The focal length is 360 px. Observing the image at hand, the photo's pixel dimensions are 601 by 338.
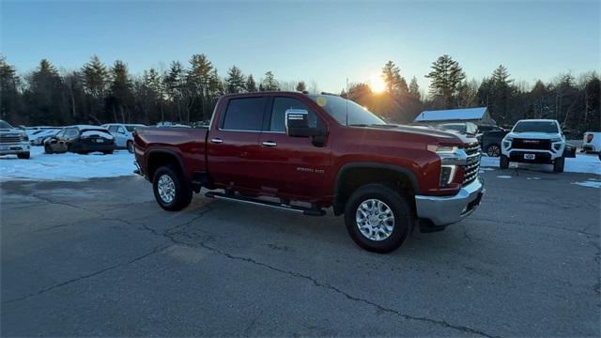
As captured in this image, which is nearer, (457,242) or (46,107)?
(457,242)

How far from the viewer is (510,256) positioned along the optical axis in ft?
14.5

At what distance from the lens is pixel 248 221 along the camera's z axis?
237 inches

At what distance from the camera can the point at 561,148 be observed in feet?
40.5

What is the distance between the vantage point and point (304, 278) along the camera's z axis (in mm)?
3865

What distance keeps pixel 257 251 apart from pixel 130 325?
1.89 m

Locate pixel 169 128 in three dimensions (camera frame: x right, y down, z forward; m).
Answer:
(-2.44, -0.76, 6.69)

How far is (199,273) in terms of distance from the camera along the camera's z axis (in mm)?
3967

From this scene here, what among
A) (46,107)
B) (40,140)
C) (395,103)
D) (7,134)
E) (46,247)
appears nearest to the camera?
(46,247)

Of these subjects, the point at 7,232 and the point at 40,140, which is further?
the point at 40,140

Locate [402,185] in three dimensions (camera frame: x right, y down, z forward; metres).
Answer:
(1.30, 0.21, 4.58)

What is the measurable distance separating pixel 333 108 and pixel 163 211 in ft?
12.4

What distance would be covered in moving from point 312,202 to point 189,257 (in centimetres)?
180

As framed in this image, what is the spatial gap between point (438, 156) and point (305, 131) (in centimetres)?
163

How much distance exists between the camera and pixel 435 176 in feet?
13.4

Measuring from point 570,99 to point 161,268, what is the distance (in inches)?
3090

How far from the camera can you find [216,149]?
5949mm

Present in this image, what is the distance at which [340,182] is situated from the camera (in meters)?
4.70

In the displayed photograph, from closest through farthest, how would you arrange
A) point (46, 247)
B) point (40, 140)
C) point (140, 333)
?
point (140, 333) < point (46, 247) < point (40, 140)

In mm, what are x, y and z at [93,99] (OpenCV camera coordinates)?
(-36090, -12194, 62656)

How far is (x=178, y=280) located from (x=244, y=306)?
94 centimetres

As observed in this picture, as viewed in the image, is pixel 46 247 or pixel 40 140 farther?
pixel 40 140

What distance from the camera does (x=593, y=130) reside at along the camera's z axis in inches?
2222
